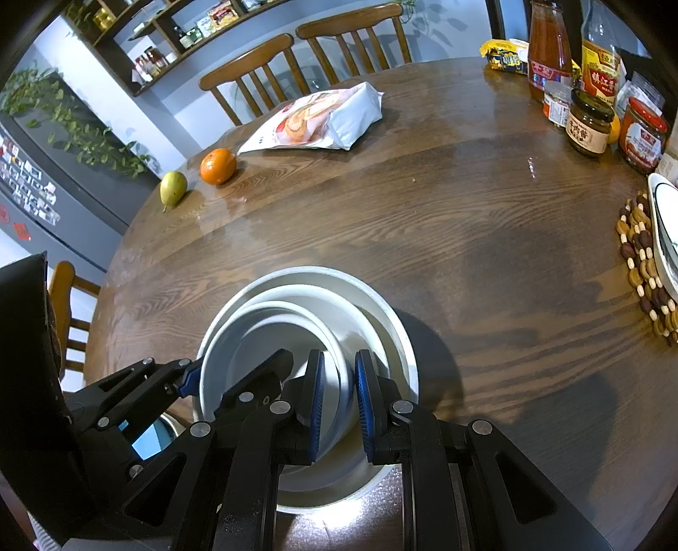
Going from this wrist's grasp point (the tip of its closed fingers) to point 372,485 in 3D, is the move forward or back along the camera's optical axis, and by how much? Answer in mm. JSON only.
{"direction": "back", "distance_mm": 37}

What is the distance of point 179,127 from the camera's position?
1.031 m

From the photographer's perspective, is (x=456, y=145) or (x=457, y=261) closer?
(x=457, y=261)

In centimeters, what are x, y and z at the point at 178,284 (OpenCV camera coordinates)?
(-20.6, -0.7, 29.7)

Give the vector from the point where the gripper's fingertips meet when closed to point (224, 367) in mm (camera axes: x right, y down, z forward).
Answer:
(-64, 7, 5)

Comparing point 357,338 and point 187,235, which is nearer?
point 357,338

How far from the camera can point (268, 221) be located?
0.912 ft

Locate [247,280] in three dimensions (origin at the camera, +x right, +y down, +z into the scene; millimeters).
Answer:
(-89, -9, 250)

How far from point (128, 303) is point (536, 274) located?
543mm

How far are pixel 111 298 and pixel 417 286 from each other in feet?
1.838

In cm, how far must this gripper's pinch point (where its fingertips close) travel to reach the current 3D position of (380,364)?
2.3

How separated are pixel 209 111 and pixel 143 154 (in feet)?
1.410

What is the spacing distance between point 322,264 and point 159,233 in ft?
1.190

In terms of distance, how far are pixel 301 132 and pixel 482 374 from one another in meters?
0.309

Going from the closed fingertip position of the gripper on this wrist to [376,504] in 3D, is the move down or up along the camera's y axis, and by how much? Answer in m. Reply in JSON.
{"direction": "down", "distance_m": 0.106}

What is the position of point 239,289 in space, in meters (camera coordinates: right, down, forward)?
(-0.098, 0.000, 0.250)

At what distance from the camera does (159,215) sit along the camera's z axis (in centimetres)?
43.3

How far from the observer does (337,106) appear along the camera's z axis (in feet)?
0.786

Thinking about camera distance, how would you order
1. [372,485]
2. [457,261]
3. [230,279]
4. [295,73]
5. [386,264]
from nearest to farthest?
[372,485]
[457,261]
[386,264]
[230,279]
[295,73]

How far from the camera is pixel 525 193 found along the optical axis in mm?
183

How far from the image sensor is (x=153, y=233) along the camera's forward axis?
1.334 feet

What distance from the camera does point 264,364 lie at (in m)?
0.128

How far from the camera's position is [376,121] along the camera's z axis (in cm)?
28.8

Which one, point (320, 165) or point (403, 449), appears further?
point (320, 165)

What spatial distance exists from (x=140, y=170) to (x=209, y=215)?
3.867 ft

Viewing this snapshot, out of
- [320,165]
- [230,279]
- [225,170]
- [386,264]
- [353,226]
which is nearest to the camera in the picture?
[386,264]

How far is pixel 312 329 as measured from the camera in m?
0.124
